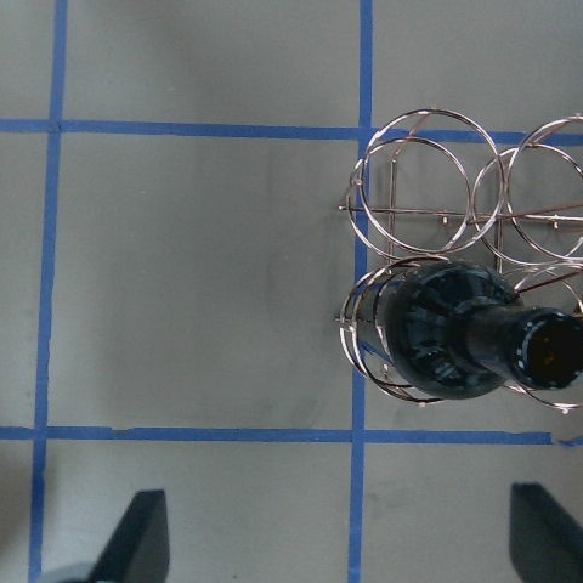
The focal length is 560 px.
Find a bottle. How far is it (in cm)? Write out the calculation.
Location: (448, 322)
Endpoints: (464, 261), (479, 395)
Span in the image = √((479 − 464)² + (395 − 261)²) = 135 px
Physical span ≈ 6.7 cm
Distance = focal length × physical span ÷ span in the image = 560 × 6.7 ÷ 135 = 27.8 cm
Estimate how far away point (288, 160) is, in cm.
44.2
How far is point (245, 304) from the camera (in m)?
0.438
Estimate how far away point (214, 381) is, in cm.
43.6
